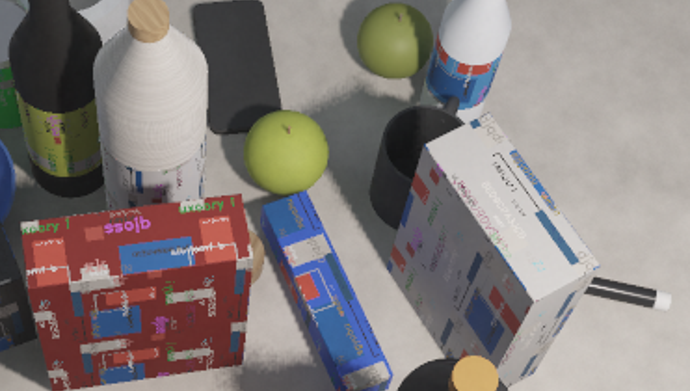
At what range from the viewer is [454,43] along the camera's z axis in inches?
49.73

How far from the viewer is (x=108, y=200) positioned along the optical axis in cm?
125.0

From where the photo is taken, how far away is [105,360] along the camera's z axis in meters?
1.177

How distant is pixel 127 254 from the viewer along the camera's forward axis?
1046mm

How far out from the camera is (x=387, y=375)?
1218mm

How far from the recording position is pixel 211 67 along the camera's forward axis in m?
1.377

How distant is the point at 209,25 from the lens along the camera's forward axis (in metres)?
1.399

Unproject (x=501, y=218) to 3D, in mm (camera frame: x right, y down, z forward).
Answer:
(116, 18, 1083)

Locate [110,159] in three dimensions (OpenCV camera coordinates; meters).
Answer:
(-0.190, -0.030, 1.166)

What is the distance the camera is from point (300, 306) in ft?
4.164

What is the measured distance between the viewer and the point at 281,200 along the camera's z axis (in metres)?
1.285
